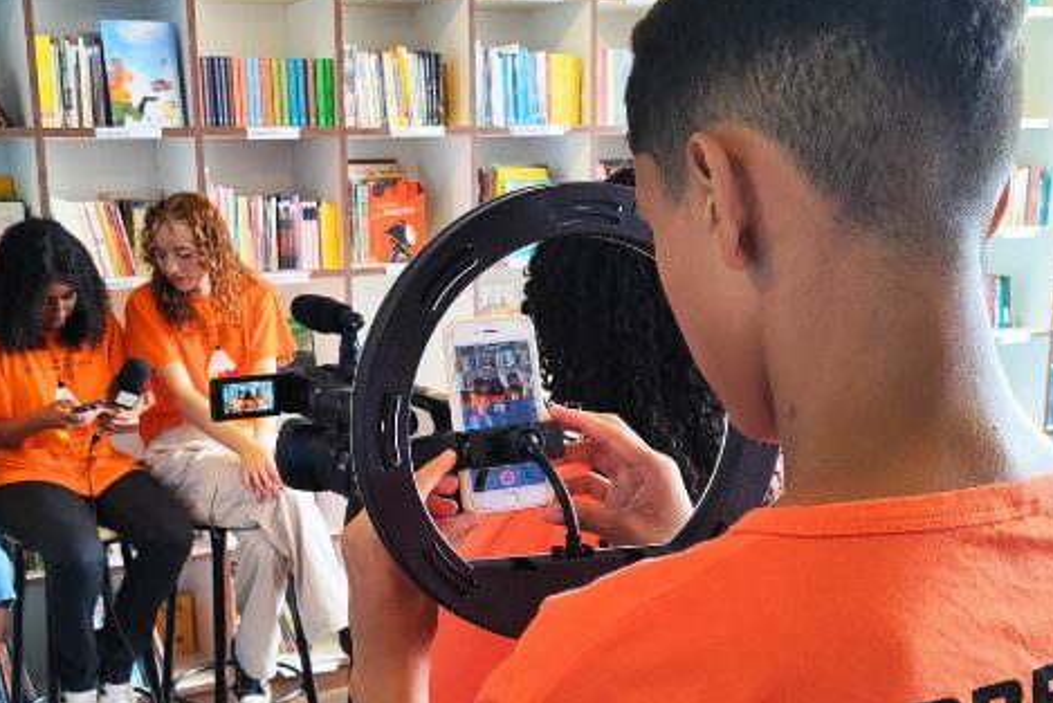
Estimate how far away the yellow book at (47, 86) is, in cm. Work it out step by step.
Opposite edges: (44, 34), (50, 128)
Physical span across the view ≈ 24.0 cm
Span in the image = √((50 − 44)² + (128 − 34)²) = 94 px
Focal length ≈ 1230 px
Depth = focal length × physical span ÷ span in the image = 1230 × 24.0 ÷ 94 = 314.0 cm
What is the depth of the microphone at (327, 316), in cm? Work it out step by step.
Opposite edges: (290, 304), (364, 325)
Physical span across the view ≈ 7.1 cm
Span in the image = √((364 − 290)² + (325 − 304)²) = 77 px
Depth = focal length × physical span ÷ span in the image = 1230 × 7.1 ÷ 77 = 113.4 cm
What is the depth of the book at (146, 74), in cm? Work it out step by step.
Opposite edges: (141, 19), (141, 127)
Physical span across the view ≈ 28.1 cm
Span in the image = 127 − 19 = 108 px
Depth = focal length × physical span ÷ span in the image = 1230 × 28.1 ÷ 108 = 320.0 cm
